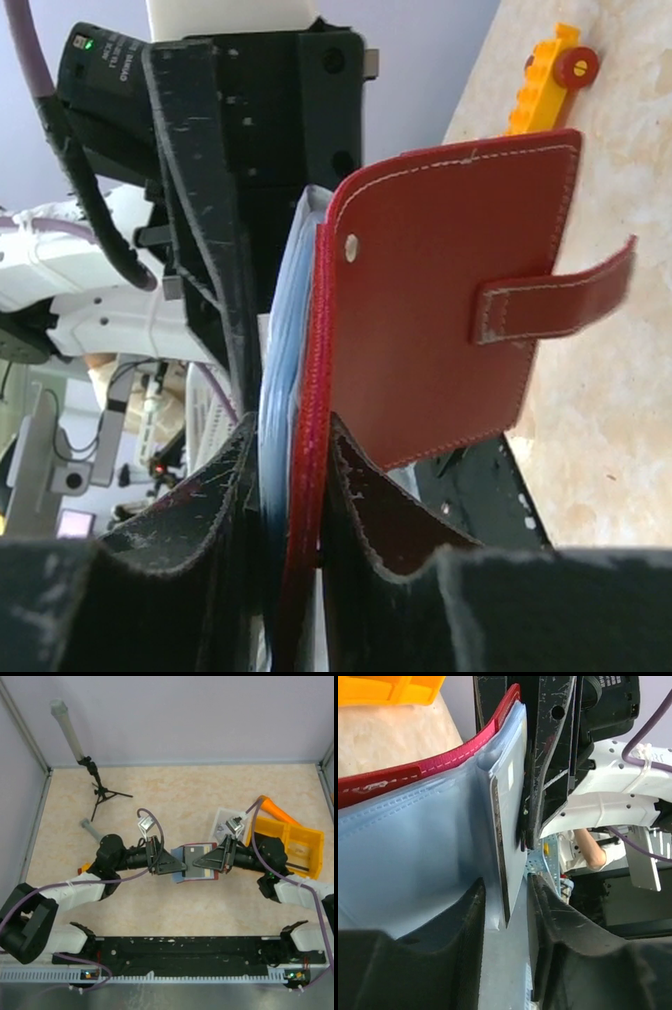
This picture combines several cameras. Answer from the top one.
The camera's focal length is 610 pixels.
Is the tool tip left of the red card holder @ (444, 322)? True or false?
True
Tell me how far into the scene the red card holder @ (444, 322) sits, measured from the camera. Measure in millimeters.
Roughly 168 mm
